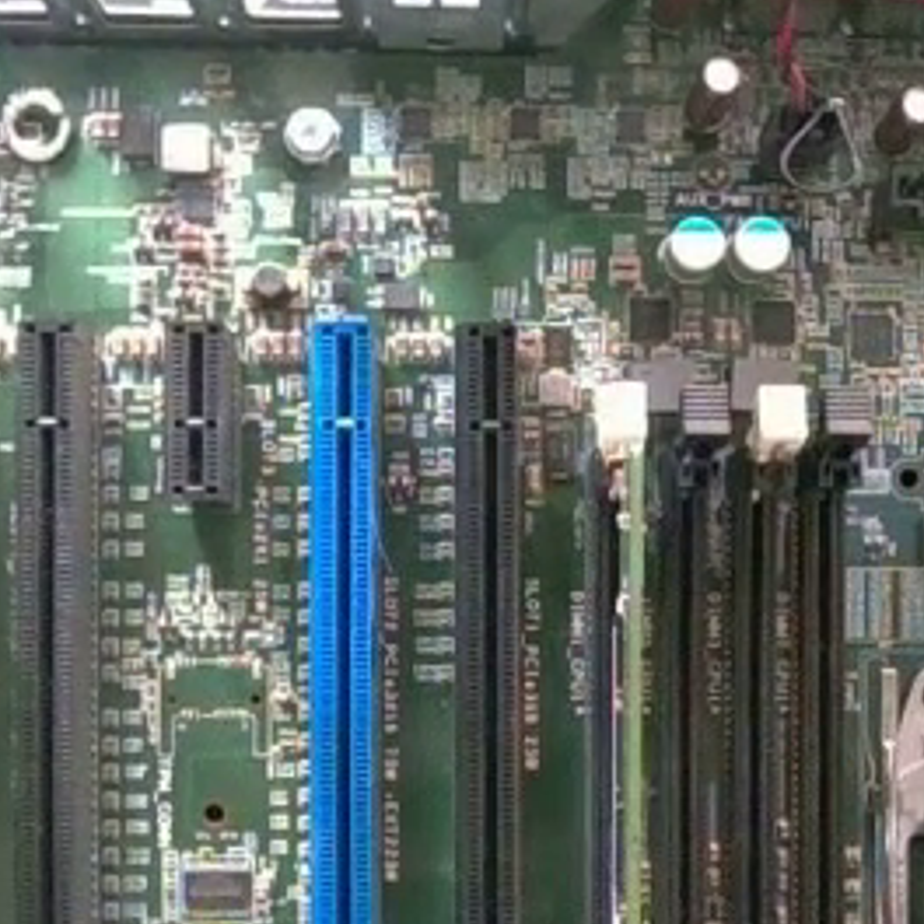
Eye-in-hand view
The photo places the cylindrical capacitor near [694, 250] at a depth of 19.8 cm.
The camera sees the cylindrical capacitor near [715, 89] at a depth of 19.3 cm.
